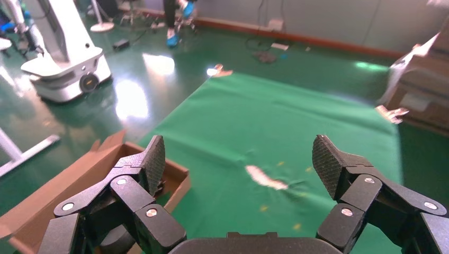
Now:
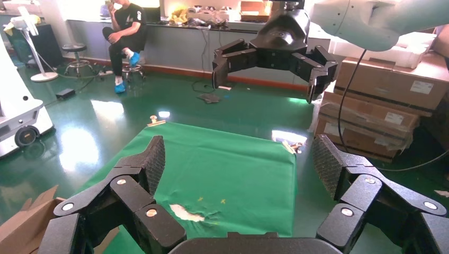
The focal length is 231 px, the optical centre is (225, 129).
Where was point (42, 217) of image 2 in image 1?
[112, 161]
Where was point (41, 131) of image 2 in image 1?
[100, 79]
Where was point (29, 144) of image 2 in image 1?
[91, 90]
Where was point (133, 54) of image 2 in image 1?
[186, 4]
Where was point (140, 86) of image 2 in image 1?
[191, 41]
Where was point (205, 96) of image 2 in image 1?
[259, 54]
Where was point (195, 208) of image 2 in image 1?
[276, 173]
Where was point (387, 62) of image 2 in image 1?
out of view
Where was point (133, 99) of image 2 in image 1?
[183, 54]
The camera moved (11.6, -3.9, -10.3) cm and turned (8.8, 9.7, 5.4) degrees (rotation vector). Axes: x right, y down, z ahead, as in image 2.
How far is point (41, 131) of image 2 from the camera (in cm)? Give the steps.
Match in image 1: (100, 79)
Lens distortion: small
Without the rotation = (100, 79) rotated by (-8.8, -9.7, -5.4) degrees = (44, 127)
Shift in y = 127 - 131 = -4 px, too small to triangulate
Estimated depth: about 215.2 cm
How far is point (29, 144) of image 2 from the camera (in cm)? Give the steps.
Match in image 1: (91, 90)
Lens distortion: small
Without the rotation = (91, 90) rotated by (-8.8, -9.7, -5.4) degrees = (32, 139)
Shift in y = 139 - 144 = -5 px, too small to triangulate
Estimated depth: about 204.8 cm
